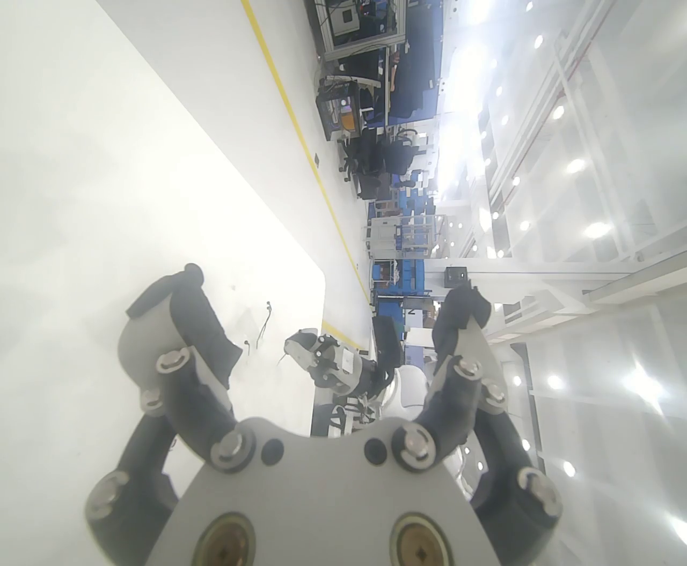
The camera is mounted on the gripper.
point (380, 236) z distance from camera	5673 mm
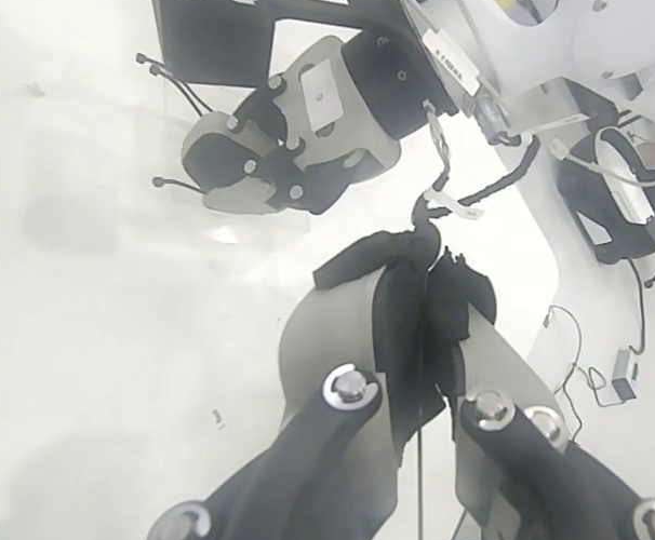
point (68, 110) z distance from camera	325 mm
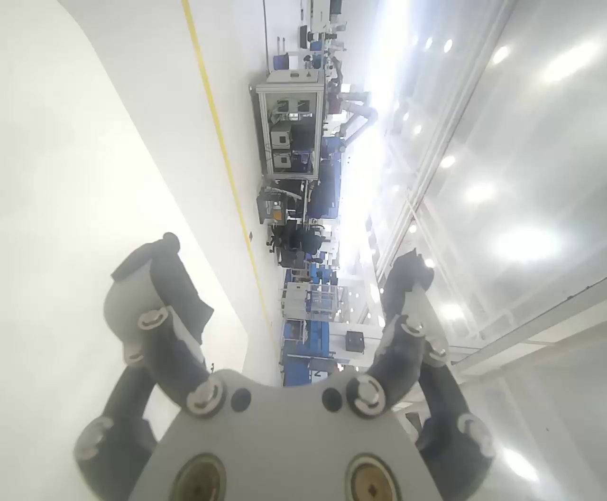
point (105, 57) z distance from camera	903 mm
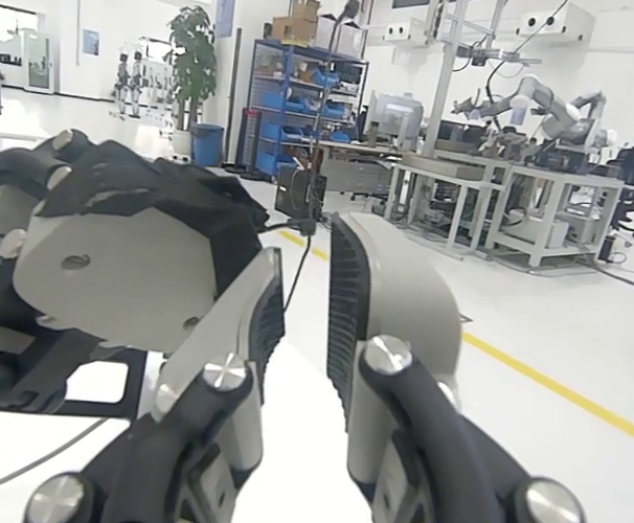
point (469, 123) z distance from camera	4270 mm
